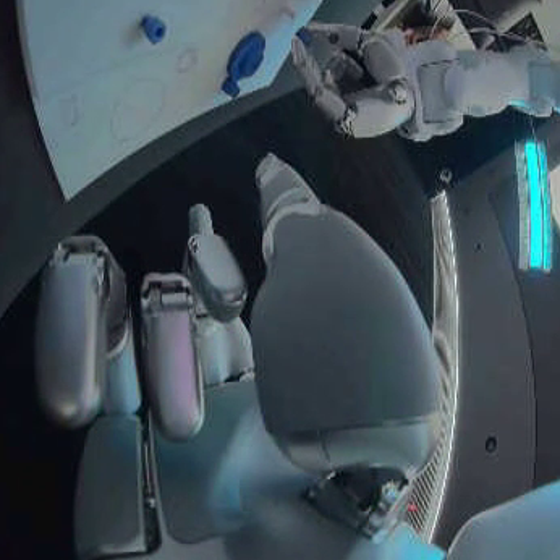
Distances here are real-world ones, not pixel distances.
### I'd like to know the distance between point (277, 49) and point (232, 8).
About 6.6 in apart.

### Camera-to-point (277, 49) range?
Close to 10.7 in.

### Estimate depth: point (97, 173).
It's roughly 6.3 in from the lens.

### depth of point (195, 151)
Approximately 12.6 in.

